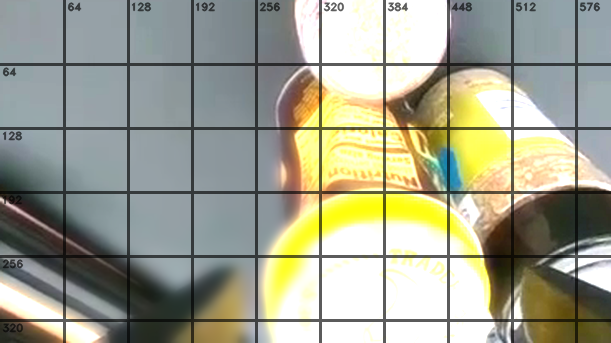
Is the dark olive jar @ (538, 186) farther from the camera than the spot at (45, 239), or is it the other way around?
Looks like the spot at (45, 239).
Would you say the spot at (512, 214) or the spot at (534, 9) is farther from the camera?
The spot at (534, 9) lies farther out.
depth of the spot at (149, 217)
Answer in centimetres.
Estimated at 22.2 cm.
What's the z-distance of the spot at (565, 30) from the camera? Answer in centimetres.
Looks like 19.3 cm.
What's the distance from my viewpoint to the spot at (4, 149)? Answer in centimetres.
20.3 cm or so.
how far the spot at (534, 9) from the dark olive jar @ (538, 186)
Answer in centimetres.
8.6 cm or so.
